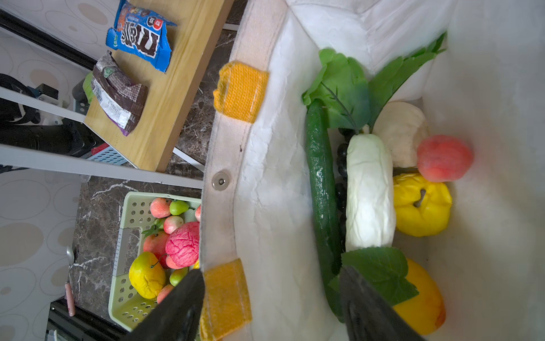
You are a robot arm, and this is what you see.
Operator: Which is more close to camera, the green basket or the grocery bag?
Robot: the grocery bag
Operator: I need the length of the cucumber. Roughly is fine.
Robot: approximately 22 centimeters
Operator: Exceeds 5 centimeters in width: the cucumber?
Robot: no
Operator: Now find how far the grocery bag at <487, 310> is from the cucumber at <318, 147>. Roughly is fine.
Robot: approximately 18 centimeters
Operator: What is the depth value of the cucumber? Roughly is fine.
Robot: approximately 20 centimeters
